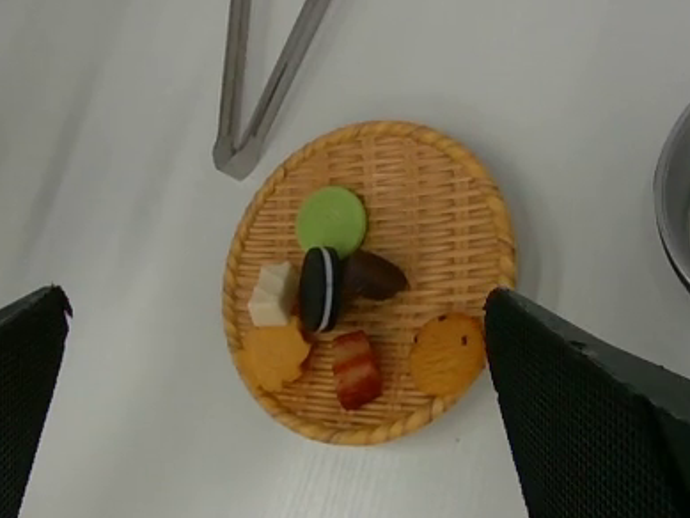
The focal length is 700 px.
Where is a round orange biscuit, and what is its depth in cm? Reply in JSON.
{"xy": [447, 357], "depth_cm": 32.7}
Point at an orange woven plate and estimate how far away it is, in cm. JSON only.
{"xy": [435, 206], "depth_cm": 37.2}
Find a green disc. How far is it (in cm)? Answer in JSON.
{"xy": [332, 215], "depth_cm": 39.9}
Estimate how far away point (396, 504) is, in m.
0.345
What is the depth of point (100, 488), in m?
0.460
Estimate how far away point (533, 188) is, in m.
0.356
